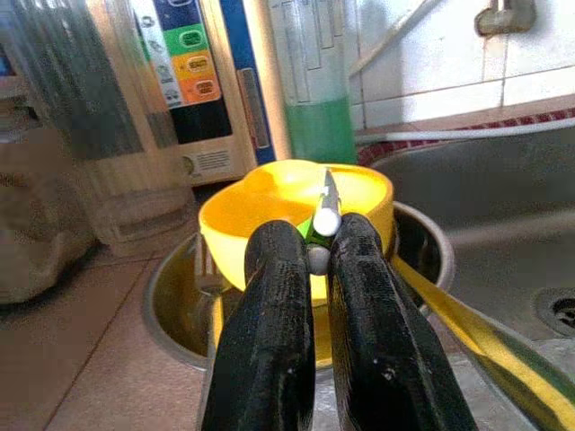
The spot at pixel (35, 131) sits 24 cm from the camera.
The spot at pixel (199, 267) sits 19 cm from the camera.
The picture puts the spot at pixel (190, 365) at a depth of 15 cm.
